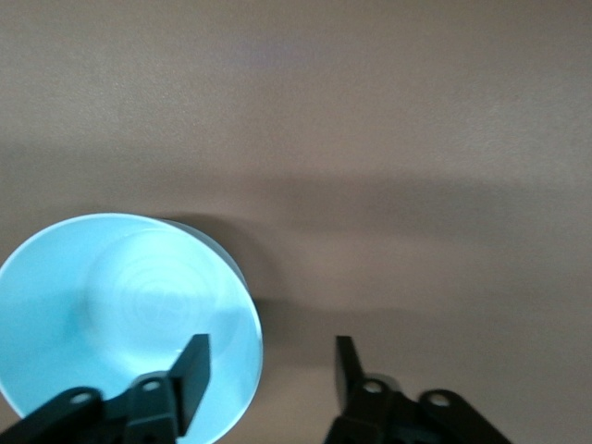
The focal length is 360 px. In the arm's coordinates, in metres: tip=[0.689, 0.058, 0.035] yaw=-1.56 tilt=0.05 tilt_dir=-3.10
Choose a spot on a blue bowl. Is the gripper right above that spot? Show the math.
Blue bowl: at (107, 293)
Going straight down, the gripper lands at: (277, 321)
Offset right in the picture ≈ -0.089 m
Offset up in the picture ≈ 0.019 m
Picture right, in the arm's axes = (cos(yaw), sin(yaw)) = (cos(-1.56), sin(-1.56)) = (0.011, -1.000)
Picture up, in the arm's axes = (-sin(yaw), cos(yaw)) = (1.000, 0.011)
Move = offset right × picture right + offset up × picture up = -0.089 × (0.011, -1.000) + 0.019 × (1.000, 0.011) = (0.018, 0.089) m
Goal = tip + move = (0.689, 0.058) + (0.018, 0.089) = (0.707, 0.147) m
Distance to move = √(0.018² + 0.089²) = 0.091 m
Lined up (within 0.02 m)? 0.091 ≥ 0.02, so no
